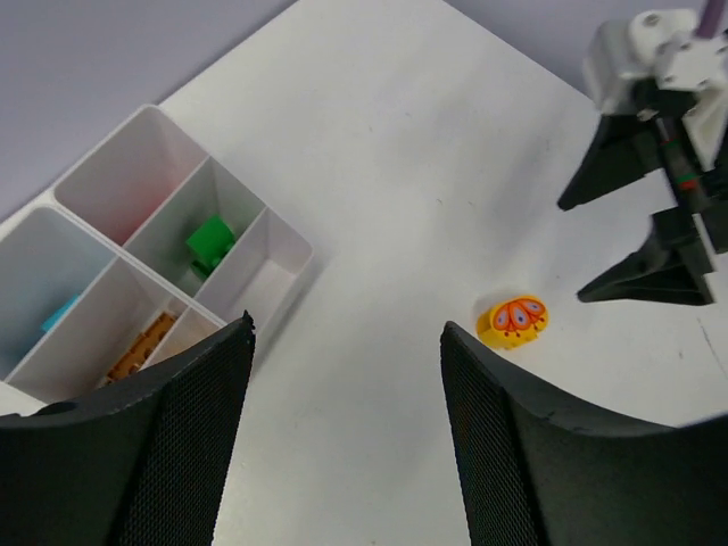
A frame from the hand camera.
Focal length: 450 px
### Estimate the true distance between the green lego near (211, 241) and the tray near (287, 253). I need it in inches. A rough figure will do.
Around 3 in

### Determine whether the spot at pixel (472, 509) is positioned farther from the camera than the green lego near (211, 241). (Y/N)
N

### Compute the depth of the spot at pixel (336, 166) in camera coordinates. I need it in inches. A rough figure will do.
Around 19 in

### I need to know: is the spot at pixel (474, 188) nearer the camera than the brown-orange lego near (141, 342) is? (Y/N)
N

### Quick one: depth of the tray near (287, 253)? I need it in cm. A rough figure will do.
Around 39 cm

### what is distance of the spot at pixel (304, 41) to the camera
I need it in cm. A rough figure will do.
Around 54 cm

